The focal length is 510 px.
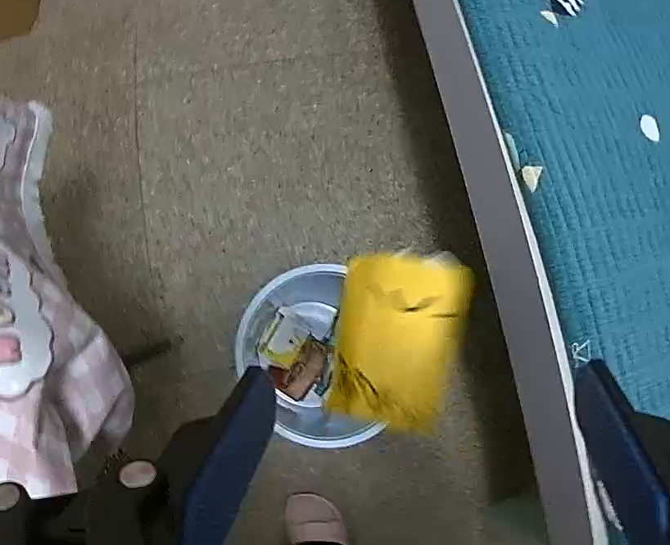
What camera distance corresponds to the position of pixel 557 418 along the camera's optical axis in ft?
1.917

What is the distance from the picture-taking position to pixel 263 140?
3.195ft

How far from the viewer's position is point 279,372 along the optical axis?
0.862m

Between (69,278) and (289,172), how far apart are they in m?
0.483

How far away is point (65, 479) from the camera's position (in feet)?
0.690

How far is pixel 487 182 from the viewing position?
0.652 meters

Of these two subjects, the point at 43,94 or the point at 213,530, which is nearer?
the point at 213,530

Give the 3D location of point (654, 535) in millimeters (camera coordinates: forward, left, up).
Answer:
(60, -48, -43)

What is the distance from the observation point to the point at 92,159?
0.916 m

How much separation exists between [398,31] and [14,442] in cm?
110.5

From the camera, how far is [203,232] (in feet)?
3.051

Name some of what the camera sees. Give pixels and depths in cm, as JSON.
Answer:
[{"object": "trash bin", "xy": [255, 317], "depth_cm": 70.2}]

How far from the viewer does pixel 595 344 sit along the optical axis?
541 millimetres

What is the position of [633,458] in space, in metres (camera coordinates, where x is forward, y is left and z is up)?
(0.074, -0.051, -0.034)

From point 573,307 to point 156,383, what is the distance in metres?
0.712

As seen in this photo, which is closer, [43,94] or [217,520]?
[217,520]

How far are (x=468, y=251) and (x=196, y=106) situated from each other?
0.632m

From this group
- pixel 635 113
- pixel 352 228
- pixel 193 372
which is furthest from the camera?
pixel 352 228
